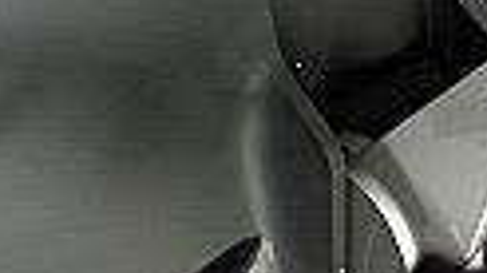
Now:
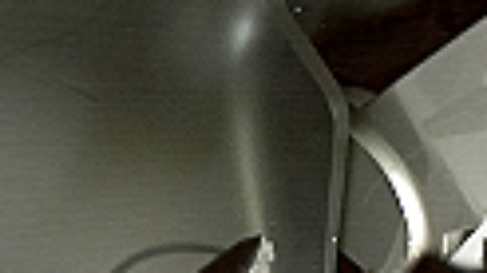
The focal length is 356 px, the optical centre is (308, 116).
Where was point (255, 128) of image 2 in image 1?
[264, 174]
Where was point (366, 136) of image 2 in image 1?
[362, 179]
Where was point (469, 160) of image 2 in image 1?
[450, 197]
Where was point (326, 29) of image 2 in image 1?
[325, 80]
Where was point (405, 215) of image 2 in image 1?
[401, 251]
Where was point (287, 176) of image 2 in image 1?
[294, 214]
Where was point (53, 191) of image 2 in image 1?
[96, 237]
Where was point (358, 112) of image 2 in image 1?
[355, 158]
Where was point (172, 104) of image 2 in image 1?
[192, 158]
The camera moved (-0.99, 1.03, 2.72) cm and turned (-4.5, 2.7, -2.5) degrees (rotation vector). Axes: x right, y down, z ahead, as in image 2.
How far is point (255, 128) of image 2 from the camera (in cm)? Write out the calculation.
Same point in image 1: (264, 174)
Lens distortion: small
Without the rotation = (264, 174) rotated by (4.5, -2.7, 2.5) degrees = (245, 144)
Parallax in y = 144 - 128 = 16 px
Pixels from centre = 144 - 116 = 28 px
Depth = (focal length × move down - pixels from centre × move ahead) / parallax = (356 × 1.03 - 28 × 2.72) / 16 = (366.68 - 76.16) / 16 = 290.52 / 16 = 18.2 cm
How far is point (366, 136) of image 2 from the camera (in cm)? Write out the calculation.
Same point in image 1: (362, 179)
Lens distortion: small
Without the rotation = (362, 179) rotated by (4.5, -2.7, 2.5) degrees = (342, 152)
Parallax in x = 342 - 366 = -24 px
Pixels from centre = 342 - 308 = 34 px
Depth = (focal length × move right - pixels from centre × move ahead) / parallax = (356 × (-0.99) - 34 × 2.72) / (-24) = (-352.44 - 92.48) / (-24) = -444.92 / (-24) = 18.5 cm
